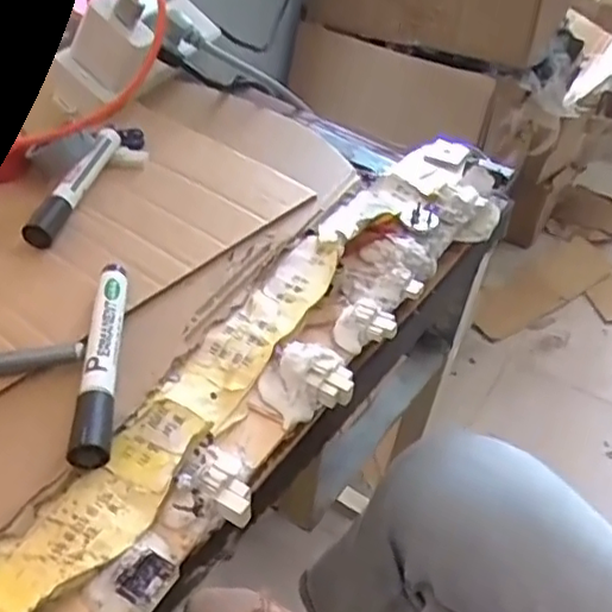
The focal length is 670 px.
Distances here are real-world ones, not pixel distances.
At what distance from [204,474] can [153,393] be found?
2.51 inches

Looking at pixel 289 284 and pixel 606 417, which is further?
pixel 606 417

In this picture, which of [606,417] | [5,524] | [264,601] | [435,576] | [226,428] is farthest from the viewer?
[606,417]

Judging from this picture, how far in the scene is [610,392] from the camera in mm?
1487

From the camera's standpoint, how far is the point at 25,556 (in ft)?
0.930

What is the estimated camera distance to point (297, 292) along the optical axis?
0.407 m

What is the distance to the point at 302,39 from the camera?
1.297m

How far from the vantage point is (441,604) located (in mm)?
409

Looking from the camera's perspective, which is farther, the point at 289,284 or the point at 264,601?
the point at 264,601

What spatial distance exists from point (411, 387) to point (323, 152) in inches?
9.08

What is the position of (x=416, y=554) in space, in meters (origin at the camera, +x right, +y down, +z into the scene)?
(0.071, 0.159, 0.420)

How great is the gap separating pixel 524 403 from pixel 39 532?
128.6 centimetres

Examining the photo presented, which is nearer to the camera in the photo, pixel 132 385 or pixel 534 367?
pixel 132 385

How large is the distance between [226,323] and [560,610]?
0.259 meters

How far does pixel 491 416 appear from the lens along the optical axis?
4.714ft

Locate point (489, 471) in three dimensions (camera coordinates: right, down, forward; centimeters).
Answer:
(11.7, 10.5, 41.9)

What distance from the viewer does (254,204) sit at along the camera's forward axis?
0.476 meters

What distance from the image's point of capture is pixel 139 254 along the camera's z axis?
16.69 inches

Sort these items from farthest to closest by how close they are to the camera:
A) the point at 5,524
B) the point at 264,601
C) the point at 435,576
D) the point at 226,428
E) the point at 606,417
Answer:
1. the point at 606,417
2. the point at 264,601
3. the point at 435,576
4. the point at 226,428
5. the point at 5,524

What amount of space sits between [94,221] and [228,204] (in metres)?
0.090

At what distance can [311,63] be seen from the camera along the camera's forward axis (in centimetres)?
136.1

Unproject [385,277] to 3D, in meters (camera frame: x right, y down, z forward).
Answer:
(0.050, -0.018, 0.420)

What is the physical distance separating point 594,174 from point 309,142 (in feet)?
5.534
